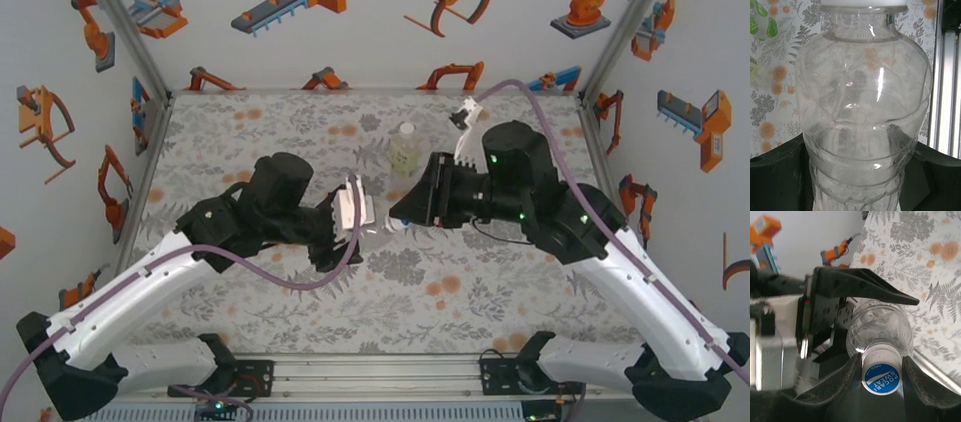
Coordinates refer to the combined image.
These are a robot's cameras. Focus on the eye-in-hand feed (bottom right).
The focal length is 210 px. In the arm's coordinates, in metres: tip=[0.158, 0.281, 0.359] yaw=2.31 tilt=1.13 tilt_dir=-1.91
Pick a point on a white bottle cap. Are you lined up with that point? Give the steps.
White bottle cap: pixel (881, 378)
Going straight down, the gripper lands at: (882, 358)
Gap right in the picture ~ 0.008 m
Gap up in the picture ~ -0.012 m
Picture right, in the arm's axes = (cos(yaw), sin(yaw)) = (cos(2.31), sin(2.31)) = (-0.674, 0.739)
Picture up, in the arm's axes = (-sin(yaw), cos(yaw)) = (-0.739, -0.674)
Move = gap right * picture right + gap up * picture up = 0.008 * (-0.674, 0.739) + (-0.012) * (-0.739, -0.674) = (0.003, 0.014) m
Goal = tip + move = (0.158, 0.281) + (0.003, 0.014) = (0.161, 0.295) m
Distance to move = sqrt(0.003**2 + 0.014**2) = 0.014 m
Lined up (within 0.02 m)? 0.014 < 0.02, so yes
